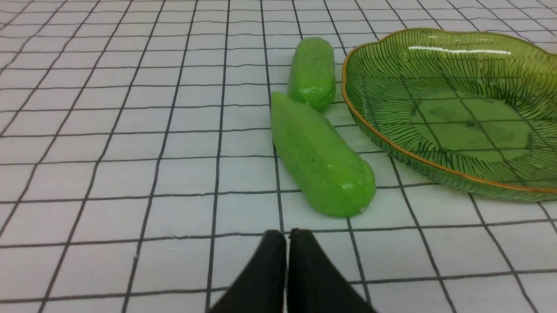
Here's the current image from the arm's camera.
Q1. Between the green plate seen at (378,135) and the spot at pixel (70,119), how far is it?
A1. That's roughly 10.5 inches.

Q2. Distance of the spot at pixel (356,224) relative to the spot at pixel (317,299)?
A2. I'd say 8.0 inches.

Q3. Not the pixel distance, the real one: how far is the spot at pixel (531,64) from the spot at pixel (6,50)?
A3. My estimate is 21.9 inches.

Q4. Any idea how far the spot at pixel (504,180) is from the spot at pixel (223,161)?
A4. Around 8.7 inches, point to point.

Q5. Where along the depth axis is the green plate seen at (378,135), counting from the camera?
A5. Close to 11.4 inches.

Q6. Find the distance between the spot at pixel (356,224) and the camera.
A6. It's roughly 10.8 inches from the lens.

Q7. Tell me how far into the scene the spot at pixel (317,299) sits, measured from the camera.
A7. I'd say 3.1 inches.

